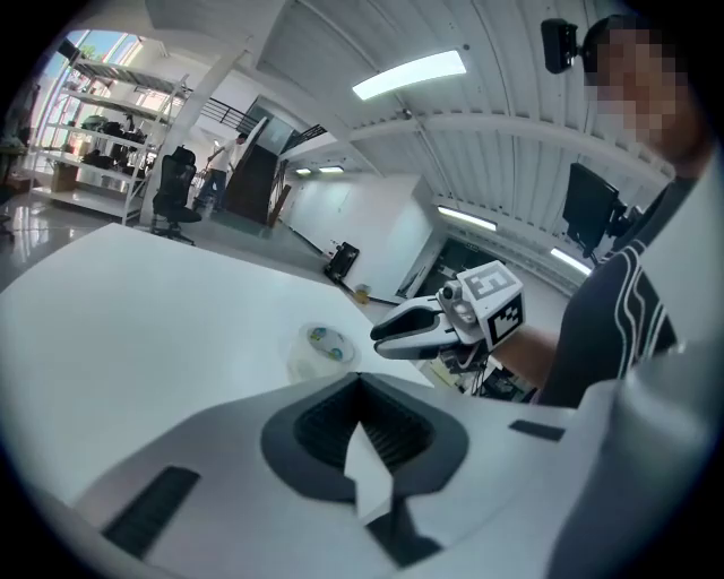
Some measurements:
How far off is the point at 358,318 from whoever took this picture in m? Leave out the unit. 0.56
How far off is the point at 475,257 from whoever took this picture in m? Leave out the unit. 4.16
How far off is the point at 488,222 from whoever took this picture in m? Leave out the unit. 2.32
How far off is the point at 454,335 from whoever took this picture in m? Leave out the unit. 0.18
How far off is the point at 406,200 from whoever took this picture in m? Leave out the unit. 3.01
